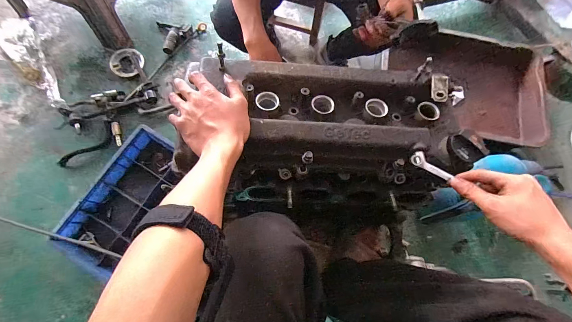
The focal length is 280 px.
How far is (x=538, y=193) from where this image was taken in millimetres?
323

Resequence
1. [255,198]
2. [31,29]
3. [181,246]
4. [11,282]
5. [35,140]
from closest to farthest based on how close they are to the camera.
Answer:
[181,246] < [255,198] < [11,282] < [35,140] < [31,29]

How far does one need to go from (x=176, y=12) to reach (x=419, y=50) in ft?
3.249

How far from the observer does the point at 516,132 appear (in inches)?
44.08

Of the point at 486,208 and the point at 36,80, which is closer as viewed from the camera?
the point at 486,208

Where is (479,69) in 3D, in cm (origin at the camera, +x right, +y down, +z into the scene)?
(76.7, -36.4, 112.4)

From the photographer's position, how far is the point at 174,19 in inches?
44.49

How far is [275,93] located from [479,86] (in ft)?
3.493

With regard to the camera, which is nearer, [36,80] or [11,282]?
[11,282]

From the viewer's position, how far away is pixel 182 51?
1.090 meters

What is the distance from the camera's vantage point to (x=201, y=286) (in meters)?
0.197

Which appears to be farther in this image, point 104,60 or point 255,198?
point 104,60

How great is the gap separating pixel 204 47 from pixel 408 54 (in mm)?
808

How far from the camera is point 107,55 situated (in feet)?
3.554

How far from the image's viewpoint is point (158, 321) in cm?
15.3

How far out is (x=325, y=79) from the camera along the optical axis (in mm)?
445

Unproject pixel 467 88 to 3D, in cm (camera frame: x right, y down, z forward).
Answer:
(73.5, -29.5, 114.8)

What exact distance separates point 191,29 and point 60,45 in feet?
1.663

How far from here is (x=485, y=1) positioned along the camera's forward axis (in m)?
1.219

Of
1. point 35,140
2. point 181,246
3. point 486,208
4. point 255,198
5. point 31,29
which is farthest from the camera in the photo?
point 31,29

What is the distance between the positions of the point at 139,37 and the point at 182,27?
17.8 centimetres

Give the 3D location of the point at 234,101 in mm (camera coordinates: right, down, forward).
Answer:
(-70, -81, 377)

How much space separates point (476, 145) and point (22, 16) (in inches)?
62.43
